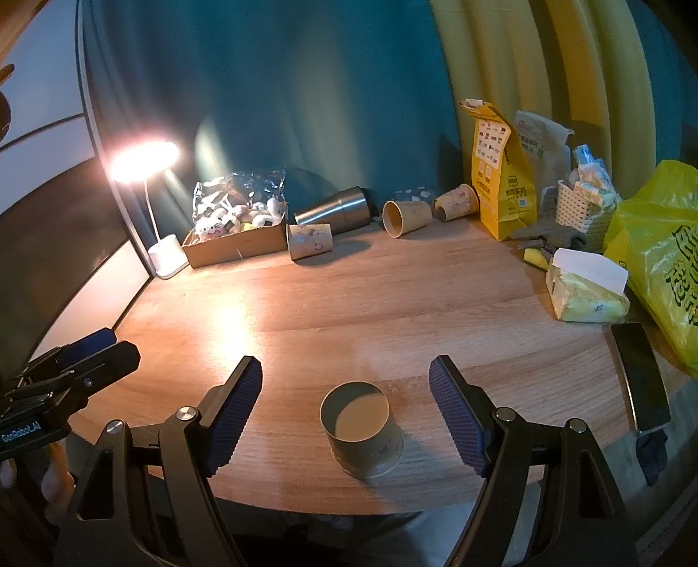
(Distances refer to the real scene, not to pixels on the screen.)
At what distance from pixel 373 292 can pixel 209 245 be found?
0.381 metres

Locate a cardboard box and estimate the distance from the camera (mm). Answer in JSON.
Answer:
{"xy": [237, 246], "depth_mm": 557}

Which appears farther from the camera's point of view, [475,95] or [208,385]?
[475,95]

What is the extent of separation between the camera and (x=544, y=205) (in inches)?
16.38

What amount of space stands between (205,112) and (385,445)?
0.668 meters

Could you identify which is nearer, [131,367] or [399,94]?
[131,367]

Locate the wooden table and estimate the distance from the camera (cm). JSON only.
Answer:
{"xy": [350, 297], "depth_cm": 41.6}

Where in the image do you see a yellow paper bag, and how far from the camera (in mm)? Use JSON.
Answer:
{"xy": [500, 173], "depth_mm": 384}

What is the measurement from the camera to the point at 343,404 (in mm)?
194

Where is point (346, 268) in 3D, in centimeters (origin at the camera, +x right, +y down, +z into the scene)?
(-0.5, -2.6, 48.0)

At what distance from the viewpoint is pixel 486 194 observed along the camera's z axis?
18.03 inches

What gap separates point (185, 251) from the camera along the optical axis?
0.550m

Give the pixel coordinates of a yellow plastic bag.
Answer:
[664,261]

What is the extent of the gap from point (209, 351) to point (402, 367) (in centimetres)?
27.9

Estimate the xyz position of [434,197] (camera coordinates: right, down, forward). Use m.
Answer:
(0.189, -0.192, 0.566)

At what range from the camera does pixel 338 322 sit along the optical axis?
1.235ft

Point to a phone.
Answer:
(640,377)

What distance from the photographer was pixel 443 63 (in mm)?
428

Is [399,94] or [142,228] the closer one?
[399,94]

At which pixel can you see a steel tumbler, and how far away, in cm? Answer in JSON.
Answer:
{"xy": [334, 210], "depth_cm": 55.2}

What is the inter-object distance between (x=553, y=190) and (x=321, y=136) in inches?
19.68

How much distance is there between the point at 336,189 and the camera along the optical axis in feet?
2.070

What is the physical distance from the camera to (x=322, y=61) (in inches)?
16.66
